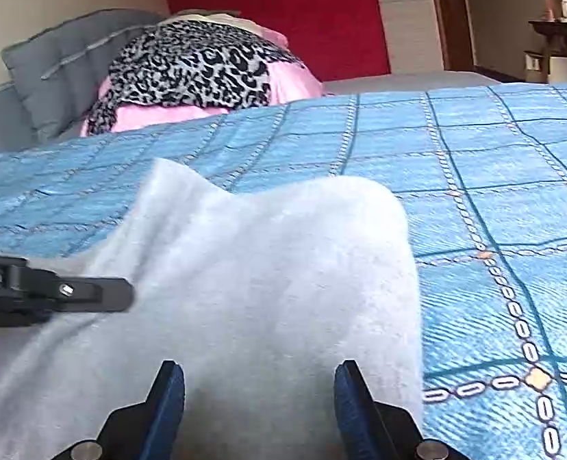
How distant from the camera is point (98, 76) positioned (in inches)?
70.09

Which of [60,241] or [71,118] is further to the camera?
[71,118]

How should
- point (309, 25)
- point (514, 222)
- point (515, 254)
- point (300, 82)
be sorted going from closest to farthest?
point (515, 254)
point (514, 222)
point (300, 82)
point (309, 25)

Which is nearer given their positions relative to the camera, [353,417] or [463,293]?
[353,417]

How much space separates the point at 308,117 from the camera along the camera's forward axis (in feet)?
2.377

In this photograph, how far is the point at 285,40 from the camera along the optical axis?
7.949 ft

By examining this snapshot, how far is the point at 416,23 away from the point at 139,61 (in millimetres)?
3009

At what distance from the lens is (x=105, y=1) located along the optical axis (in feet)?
7.694

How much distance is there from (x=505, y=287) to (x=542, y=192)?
20.0cm

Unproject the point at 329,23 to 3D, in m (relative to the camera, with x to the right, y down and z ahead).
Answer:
(0.417, -1.792, 3.332)

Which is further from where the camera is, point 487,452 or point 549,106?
point 549,106

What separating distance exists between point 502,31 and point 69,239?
4838mm

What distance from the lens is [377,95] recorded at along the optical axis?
77.6 centimetres

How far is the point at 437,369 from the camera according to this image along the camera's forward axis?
181mm

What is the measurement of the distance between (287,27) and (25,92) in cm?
261.1

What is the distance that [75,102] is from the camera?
5.218ft

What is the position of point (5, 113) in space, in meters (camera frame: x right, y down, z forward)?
(-1.050, -0.476, 1.321)

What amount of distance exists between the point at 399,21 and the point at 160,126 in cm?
344.7

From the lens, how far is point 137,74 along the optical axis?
4.103 ft

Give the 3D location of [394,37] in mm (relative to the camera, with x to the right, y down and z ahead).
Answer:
(1039, -1795, 3545)

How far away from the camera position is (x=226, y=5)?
3.371 m

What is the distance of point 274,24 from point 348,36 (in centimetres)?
64.1

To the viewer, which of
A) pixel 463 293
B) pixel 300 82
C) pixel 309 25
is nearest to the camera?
pixel 463 293
